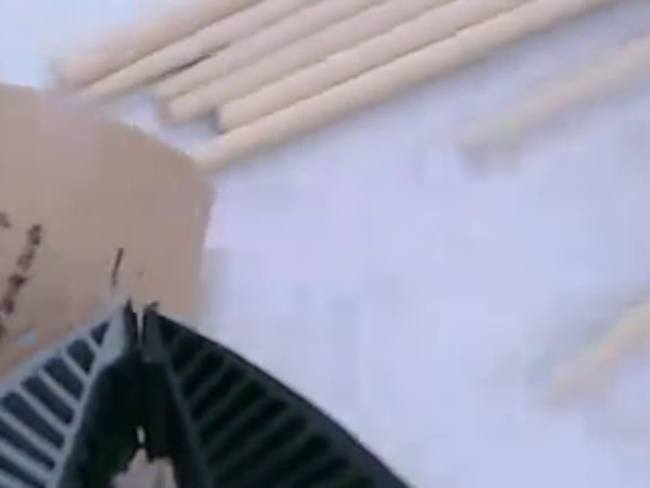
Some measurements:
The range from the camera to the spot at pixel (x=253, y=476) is 9.8 cm.
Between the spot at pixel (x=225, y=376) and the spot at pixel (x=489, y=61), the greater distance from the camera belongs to the spot at pixel (x=489, y=61).
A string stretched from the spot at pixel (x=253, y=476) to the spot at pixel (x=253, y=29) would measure 11.1 cm.
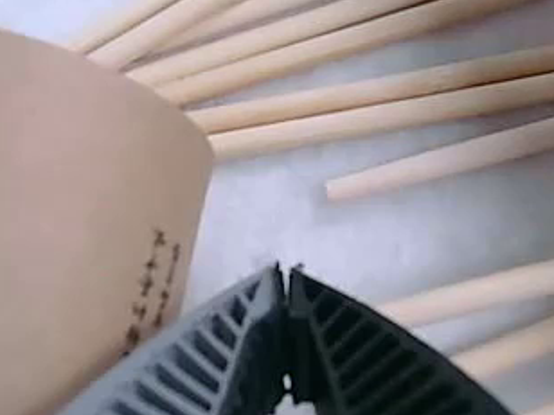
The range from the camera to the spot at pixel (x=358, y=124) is 16.9 cm.
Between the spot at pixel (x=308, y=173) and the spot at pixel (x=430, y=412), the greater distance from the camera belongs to the spot at pixel (x=308, y=173).
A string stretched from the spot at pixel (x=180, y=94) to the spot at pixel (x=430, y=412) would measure 10.6 cm.
